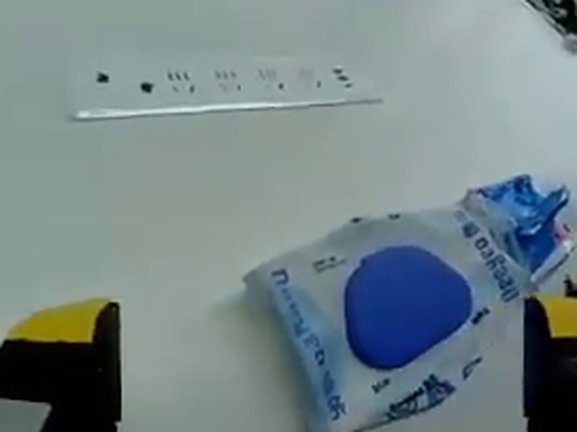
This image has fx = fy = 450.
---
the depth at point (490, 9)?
Around 33.2 in.
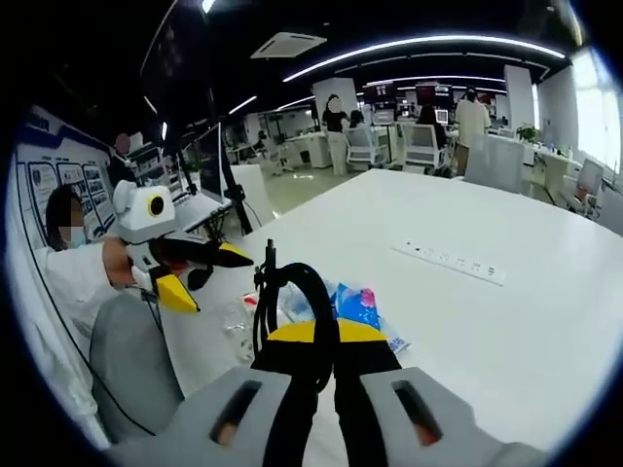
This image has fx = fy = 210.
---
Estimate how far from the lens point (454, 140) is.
Around 89.8 in.
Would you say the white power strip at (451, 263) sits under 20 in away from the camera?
Yes.
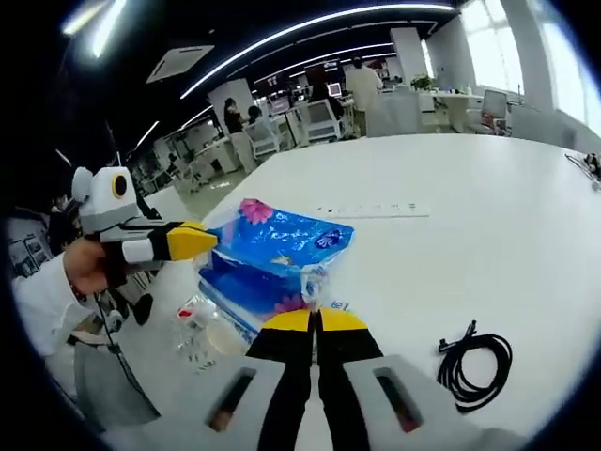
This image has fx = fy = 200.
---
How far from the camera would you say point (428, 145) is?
Around 25.7 in.
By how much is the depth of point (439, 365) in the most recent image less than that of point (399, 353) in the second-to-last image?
4.2 in.
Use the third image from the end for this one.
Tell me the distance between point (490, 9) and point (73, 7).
Around 34.3 in.
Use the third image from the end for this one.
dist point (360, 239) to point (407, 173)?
Around 4.5 in.
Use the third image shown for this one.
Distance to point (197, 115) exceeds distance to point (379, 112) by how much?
Around 123.5 in.
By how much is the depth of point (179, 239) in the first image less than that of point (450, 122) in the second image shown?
84.7 in.
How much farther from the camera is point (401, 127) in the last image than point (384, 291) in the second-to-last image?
34.8 in.
